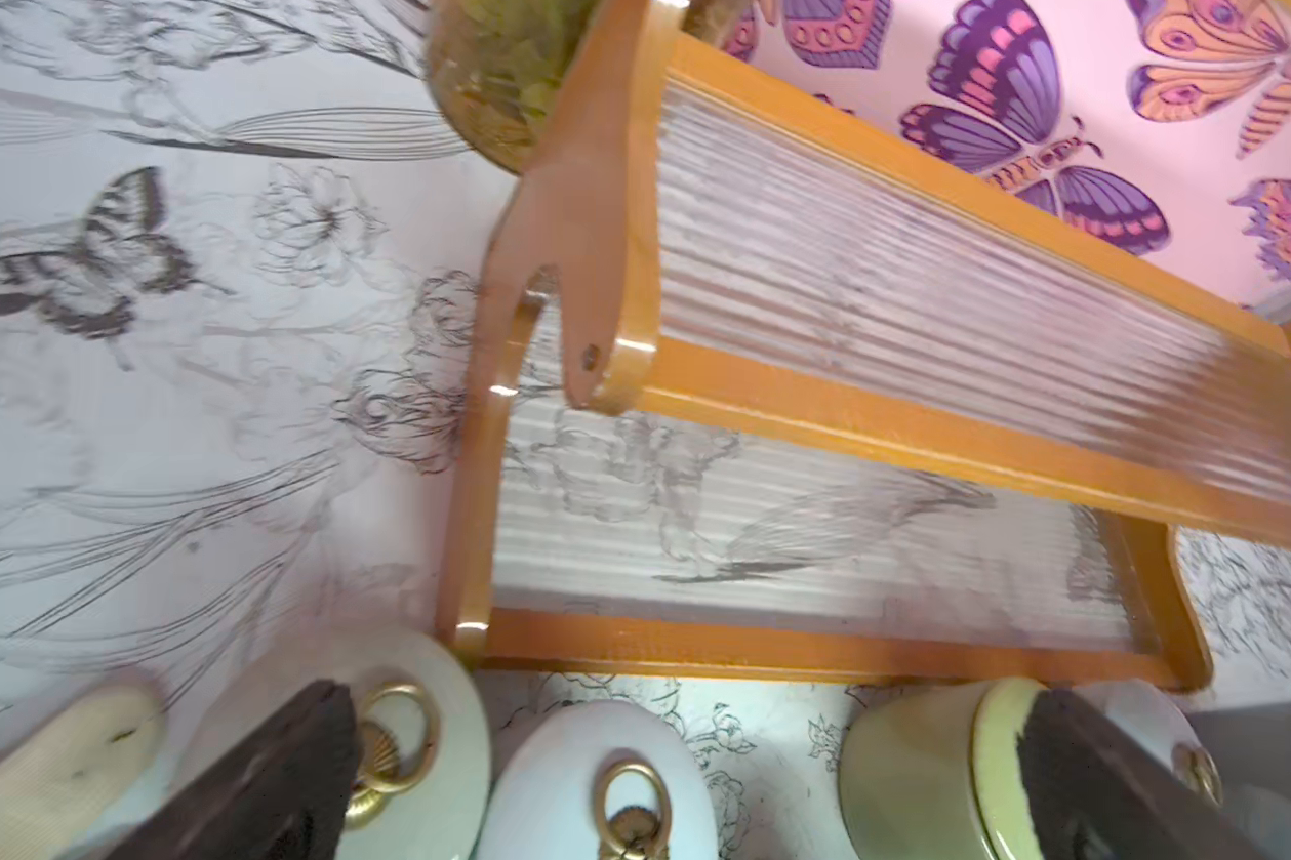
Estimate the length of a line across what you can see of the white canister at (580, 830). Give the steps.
True size: about 7.0 cm
Opposite edges: (482, 830), (716, 830)
Apparent size = 716 - 482 = 234 px
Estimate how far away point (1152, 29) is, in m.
0.55
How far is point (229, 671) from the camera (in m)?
0.23
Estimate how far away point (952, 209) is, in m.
0.31
